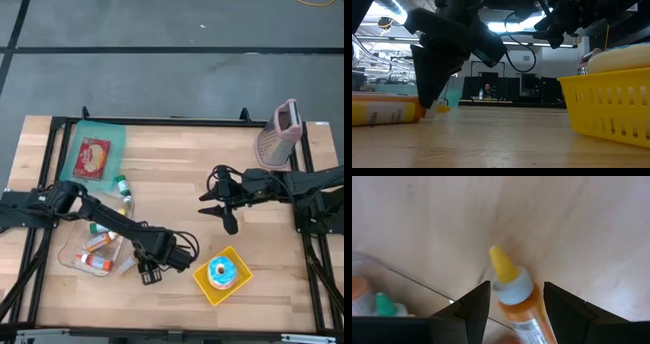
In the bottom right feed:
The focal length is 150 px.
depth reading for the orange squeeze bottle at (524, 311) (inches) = 4.4
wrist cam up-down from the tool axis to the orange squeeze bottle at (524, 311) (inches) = down by 0.7
